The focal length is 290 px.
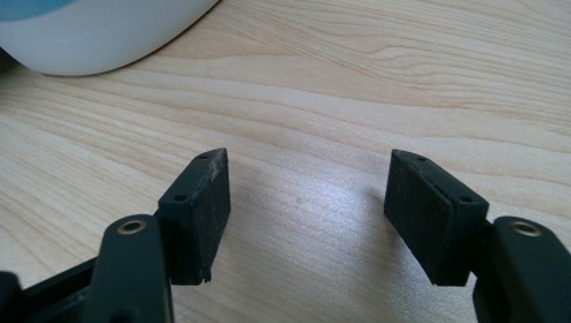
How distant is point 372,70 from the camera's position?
0.141 metres

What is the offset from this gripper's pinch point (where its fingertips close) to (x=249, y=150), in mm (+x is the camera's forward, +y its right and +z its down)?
(6, -23, -11)

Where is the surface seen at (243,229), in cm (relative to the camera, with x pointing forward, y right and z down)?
(10.3, -1.5, 2.4)

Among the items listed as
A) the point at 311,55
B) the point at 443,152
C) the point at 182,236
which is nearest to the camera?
the point at 182,236

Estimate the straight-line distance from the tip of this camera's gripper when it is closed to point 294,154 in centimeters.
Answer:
1.2

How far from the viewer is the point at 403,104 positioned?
131 mm

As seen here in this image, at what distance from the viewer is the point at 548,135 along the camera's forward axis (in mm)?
124

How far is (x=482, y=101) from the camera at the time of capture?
5.21 inches

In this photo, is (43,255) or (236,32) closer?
(43,255)

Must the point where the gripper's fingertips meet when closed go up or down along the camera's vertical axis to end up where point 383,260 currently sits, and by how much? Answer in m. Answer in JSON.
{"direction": "down", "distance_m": 0.027}

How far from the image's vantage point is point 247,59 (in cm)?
14.4

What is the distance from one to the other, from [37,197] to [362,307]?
0.403 ft

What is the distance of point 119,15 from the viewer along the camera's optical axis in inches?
4.64

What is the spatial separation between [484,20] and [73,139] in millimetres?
213

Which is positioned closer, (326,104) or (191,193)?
(191,193)

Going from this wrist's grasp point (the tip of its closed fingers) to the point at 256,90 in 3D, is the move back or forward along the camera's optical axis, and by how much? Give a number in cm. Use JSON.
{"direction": "forward", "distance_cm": 2.1}

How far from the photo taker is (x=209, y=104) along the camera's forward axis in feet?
0.427

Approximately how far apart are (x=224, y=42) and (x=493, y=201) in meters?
0.139

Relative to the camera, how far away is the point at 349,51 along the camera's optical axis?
0.147 meters

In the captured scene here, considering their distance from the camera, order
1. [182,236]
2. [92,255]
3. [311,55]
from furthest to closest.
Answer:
[311,55] → [92,255] → [182,236]

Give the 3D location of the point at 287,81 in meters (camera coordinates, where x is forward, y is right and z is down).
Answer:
(0.137, 0.001, -0.037)

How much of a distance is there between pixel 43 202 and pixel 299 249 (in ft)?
0.315

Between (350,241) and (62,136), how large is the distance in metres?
0.124

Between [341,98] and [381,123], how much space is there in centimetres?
2.1

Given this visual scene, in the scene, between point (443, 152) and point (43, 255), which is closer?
point (43, 255)

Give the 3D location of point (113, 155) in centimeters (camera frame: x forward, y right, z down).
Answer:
(11.7, -6.9, -0.2)

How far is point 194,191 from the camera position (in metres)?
0.068
